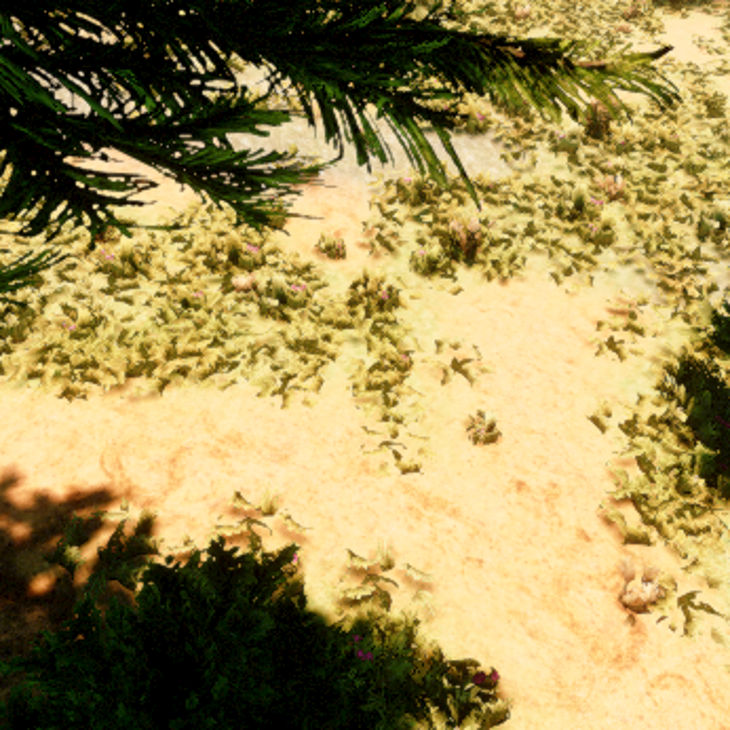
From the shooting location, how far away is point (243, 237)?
9.28m

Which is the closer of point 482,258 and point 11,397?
point 11,397

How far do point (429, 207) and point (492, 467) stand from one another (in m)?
4.75

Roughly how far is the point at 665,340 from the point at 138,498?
6.44m

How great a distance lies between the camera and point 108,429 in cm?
704

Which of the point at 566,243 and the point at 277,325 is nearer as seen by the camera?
the point at 277,325

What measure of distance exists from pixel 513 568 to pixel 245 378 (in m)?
3.48

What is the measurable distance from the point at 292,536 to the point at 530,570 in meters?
2.13

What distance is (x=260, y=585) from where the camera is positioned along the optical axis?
2143 millimetres

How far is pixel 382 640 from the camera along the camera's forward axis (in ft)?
18.6

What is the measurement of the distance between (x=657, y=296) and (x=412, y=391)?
3934 millimetres

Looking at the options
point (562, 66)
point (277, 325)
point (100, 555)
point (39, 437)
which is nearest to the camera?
point (562, 66)

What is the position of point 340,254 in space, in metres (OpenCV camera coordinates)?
(-0.32, -1.62, 9.55)

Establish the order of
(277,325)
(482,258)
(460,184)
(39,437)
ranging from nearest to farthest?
1. (39,437)
2. (277,325)
3. (482,258)
4. (460,184)

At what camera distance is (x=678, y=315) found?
879 cm

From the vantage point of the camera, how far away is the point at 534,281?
9.32 metres

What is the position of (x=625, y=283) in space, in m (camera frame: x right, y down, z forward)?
(3.69, -1.17, 9.19)

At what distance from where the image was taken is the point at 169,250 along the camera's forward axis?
30.2 feet

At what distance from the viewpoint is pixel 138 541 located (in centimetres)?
611

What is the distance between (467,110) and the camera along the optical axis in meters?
11.1

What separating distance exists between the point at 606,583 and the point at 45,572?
4697 mm

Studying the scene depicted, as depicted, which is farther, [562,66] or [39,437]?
[39,437]

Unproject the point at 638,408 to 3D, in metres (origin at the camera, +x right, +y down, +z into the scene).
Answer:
(3.17, 0.47, 7.71)
